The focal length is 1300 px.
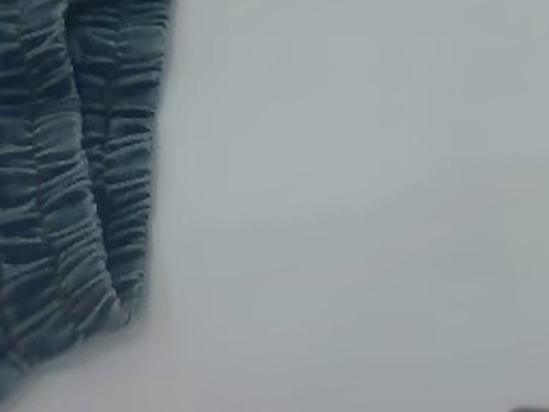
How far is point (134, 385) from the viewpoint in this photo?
44.8cm

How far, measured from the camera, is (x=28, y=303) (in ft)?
1.50

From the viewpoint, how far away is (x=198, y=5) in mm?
528

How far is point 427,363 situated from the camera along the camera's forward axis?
0.43 m

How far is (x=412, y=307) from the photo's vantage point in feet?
1.46

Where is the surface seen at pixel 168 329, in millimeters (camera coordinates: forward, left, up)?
(456, 37, -43)

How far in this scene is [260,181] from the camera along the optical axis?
481 mm

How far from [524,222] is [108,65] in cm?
17.3

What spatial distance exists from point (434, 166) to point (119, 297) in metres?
0.12

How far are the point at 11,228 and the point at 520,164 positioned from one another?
0.18m

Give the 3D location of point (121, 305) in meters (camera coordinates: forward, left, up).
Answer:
(0.452, 0.052, -0.034)

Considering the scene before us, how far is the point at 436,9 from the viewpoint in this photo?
1.666 ft

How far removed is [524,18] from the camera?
49.8 centimetres

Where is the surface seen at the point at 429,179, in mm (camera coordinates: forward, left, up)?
(469, -56, 10)

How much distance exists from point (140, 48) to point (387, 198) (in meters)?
0.12

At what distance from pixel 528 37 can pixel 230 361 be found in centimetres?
16.9

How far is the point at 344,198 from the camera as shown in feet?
1.54

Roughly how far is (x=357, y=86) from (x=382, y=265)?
7.8 cm
